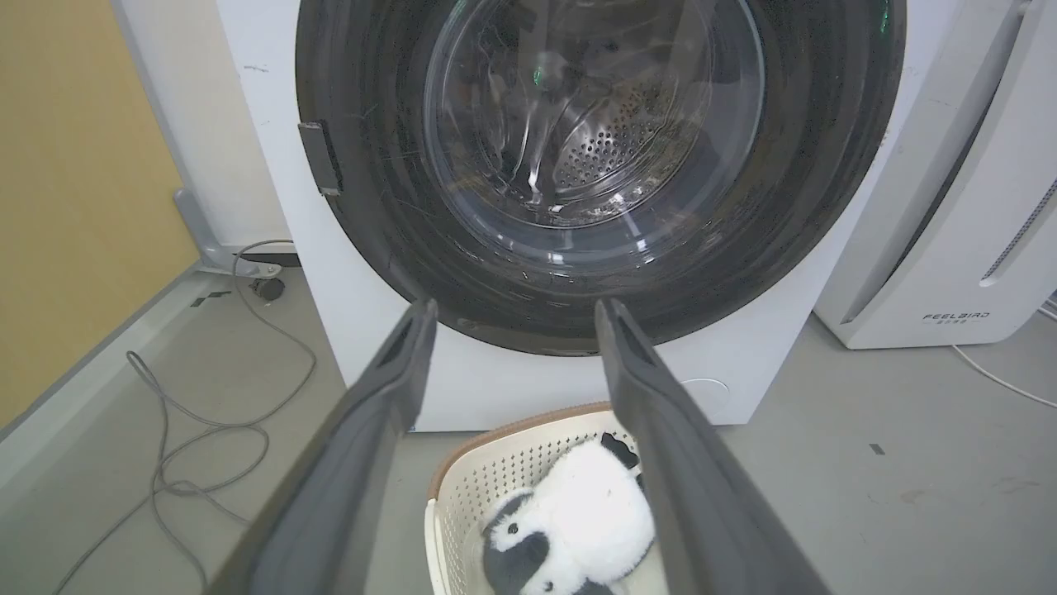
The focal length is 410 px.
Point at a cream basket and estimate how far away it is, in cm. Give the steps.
Location: (500, 461)
Edges: (427, 557), (595, 404)
Span in the image = sqrt((595 - 427)^2 + (557 - 404)^2) = 227 px
Actual span ≈ 25.7 cm
Distance from the camera = focal length * actual span / span in the image = 410 * 25.7 / 227 = 46.4 cm
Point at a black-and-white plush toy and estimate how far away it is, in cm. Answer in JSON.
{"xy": [571, 527], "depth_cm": 43.9}
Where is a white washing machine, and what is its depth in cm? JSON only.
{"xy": [541, 154], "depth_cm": 42.2}
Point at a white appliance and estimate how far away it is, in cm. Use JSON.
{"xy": [945, 273], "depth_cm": 66.4}
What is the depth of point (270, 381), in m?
0.765
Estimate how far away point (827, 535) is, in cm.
52.8
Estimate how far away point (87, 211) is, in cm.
70.1
